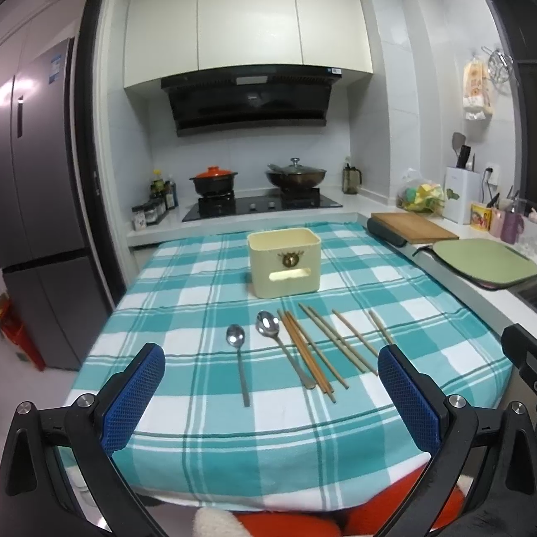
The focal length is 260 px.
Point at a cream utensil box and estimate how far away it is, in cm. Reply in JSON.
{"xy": [284, 258], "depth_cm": 55.5}
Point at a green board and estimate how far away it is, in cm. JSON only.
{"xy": [488, 262], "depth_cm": 52.0}
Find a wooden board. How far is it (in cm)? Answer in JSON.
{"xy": [417, 230], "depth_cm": 74.3}
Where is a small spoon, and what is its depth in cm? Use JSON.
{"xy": [266, 321], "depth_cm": 48.7}
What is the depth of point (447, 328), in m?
0.43
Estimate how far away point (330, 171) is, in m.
1.52
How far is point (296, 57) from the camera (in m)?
0.88
